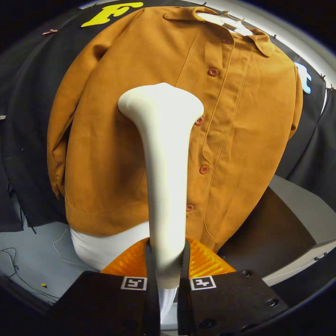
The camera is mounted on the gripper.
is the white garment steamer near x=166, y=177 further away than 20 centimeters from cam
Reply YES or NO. NO
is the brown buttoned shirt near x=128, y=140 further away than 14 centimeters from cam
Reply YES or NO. YES
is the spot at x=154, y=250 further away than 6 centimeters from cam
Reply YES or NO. YES
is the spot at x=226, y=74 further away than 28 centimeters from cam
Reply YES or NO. NO
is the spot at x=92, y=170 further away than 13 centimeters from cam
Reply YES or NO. YES
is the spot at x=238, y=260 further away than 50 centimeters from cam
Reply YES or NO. NO
